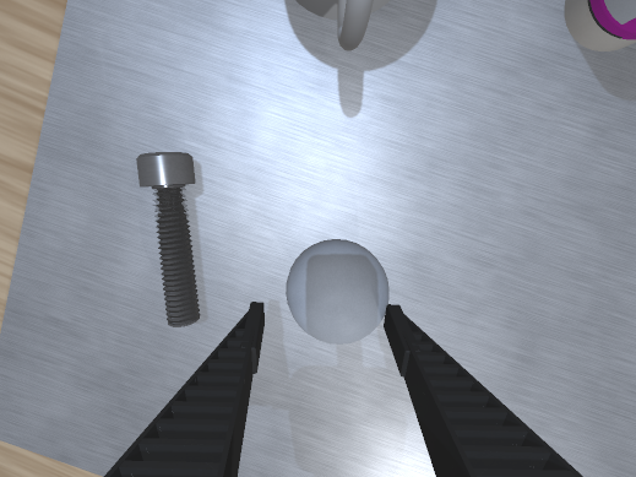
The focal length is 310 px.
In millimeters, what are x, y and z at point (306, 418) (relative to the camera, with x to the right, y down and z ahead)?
(-9, 124, 222)

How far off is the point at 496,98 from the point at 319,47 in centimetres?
11.0

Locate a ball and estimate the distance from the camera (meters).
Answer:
(337, 291), 0.147 meters

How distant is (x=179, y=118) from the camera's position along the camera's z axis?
0.18 meters

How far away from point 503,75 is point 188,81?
189 millimetres

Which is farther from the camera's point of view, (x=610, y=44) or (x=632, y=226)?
(x=632, y=226)

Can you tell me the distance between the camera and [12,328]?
0.21 meters

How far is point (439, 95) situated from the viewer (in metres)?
0.18

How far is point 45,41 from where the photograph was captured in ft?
0.57

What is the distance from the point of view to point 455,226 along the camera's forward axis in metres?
0.20

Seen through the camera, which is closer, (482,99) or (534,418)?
(482,99)

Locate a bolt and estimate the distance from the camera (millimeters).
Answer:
(173, 231), 174 millimeters

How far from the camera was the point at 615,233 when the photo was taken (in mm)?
200

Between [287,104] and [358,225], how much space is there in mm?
87

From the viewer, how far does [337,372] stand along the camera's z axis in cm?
21.6

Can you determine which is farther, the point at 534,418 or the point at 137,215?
the point at 534,418

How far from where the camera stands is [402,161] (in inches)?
7.48

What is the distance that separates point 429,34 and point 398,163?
0.08 m

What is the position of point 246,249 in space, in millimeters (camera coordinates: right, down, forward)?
(-47, 6, 199)
